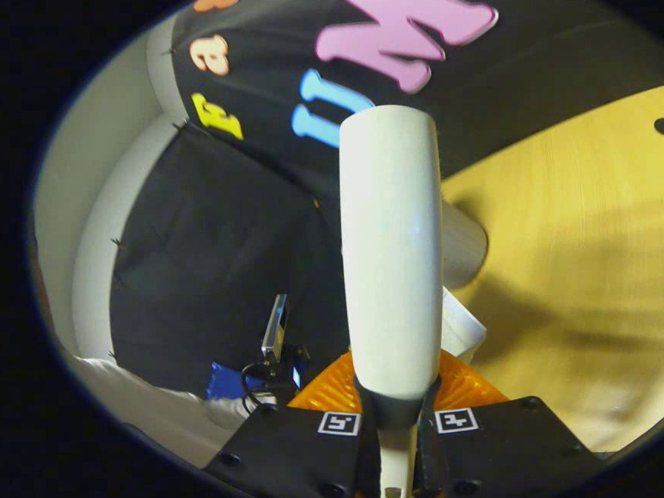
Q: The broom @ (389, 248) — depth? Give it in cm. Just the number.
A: 7.8
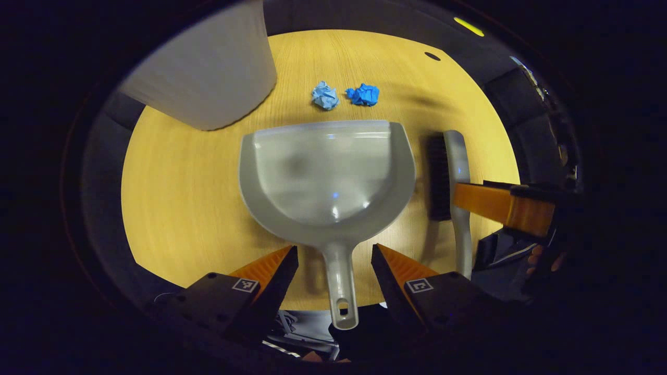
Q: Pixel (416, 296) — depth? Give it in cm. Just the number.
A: 5.9
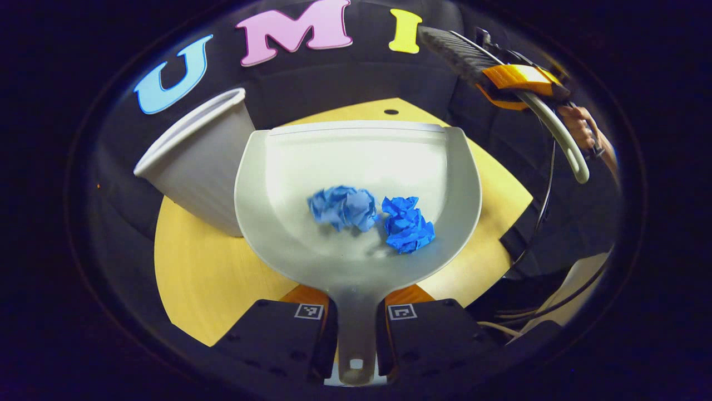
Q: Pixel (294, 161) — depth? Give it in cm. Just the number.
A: 16.3
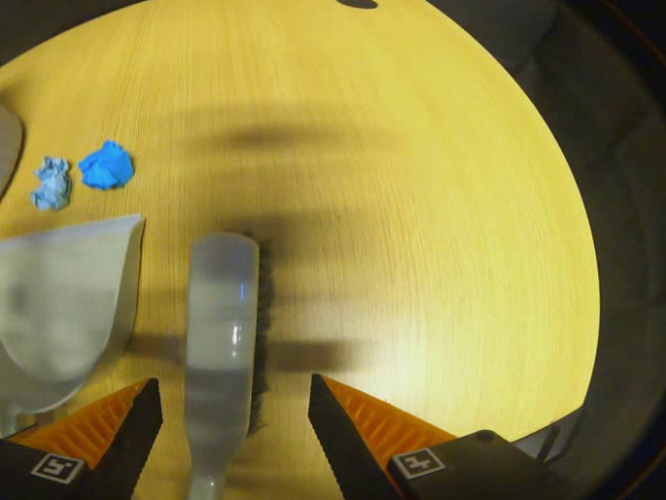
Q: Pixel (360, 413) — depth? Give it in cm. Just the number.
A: 11.7
